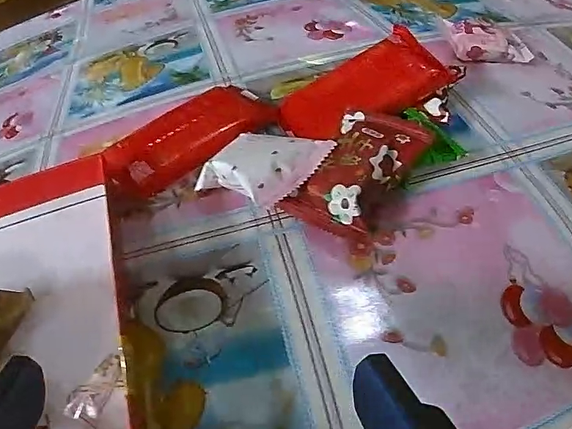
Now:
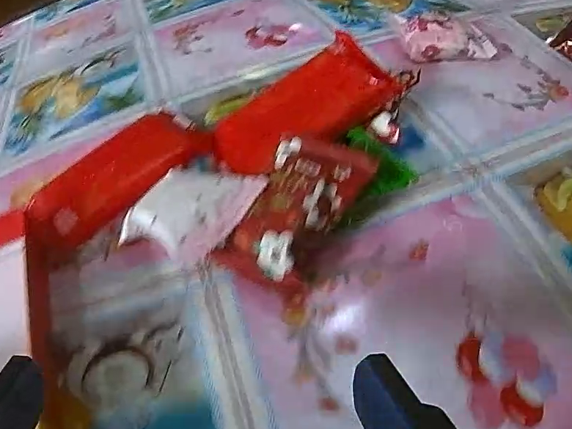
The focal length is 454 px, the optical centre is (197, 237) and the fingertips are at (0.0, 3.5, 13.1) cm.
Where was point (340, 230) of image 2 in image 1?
[399, 190]
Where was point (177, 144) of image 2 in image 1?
[246, 112]
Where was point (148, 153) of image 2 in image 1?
[219, 119]
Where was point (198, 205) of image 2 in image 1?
[274, 159]
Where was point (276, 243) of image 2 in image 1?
[345, 194]
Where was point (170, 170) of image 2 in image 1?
[241, 134]
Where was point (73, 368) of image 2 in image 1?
[146, 301]
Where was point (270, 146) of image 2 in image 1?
[336, 117]
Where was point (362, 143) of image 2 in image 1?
[417, 120]
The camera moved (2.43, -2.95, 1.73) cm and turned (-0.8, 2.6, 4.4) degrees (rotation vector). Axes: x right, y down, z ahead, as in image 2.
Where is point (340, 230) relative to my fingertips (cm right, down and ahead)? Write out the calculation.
Same point in image 1: (399, 190)
Lens distortion: significant, but it mostly cancels in the depth
With the camera's turn undone = (399, 190) rotated by (0.8, -2.6, -4.4) degrees = (371, 170)
Disparity in y = 170 − 230 = -60 px
Pixels from centre = 170 − 237 = -67 px
Depth = (focal length × move down − pixels from centre × move ahead) ÷ disparity = (454 × (-2.95) − (-67) × 1.73) ÷ (-60) = (-1339.3 − (-115.91)) ÷ (-60) = -1223.39 ÷ (-60) = 20.4 cm
Right of the camera ≈ 6.6 cm
Down from the camera ≈ -0.3 cm
Offset = (right, down, depth) − fingertips = (6.6, -0.3, 20.4) − (0.0, 3.5, 13.1) = (6.6, -3.8, 7.3) cm
Between the fingers? no
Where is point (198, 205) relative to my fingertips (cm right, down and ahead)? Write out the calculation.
Same point in image 1: (274, 159)
Lens distortion: small
With the camera's turn undone = (274, 159) rotated by (0.8, -2.6, -4.4) degrees = (247, 148)
Disparity in y = 148 − 205 = -57 px
Pixels from centre = 148 − 237 = -89 px
Depth = (focal length × move down − pixels from centre × move ahead) ÷ disparity = (454 × (-2.95) − (-89) × 1.73) ÷ (-57) = (-1339.3 − (-153.97)) ÷ (-57) = -1185.33 ÷ (-57) = 20.8 cm
Right of the camera = (x − centre x) × depth ÷ focal length = (198 − 197) × 20.8 ÷ 454 = 0.0 cm
Down from the camera = (y − centre y) × depth ÷ focal length = (205 − 237) × 20.8 ÷ 454 = -1.5 cm
Offset = (right, down, depth) − fingertips = (0.0, -1.5, 20.8) − (0.0, 3.5, 13.1) = (0.0, -5.0, 7.7) cm
Between the fingers? no
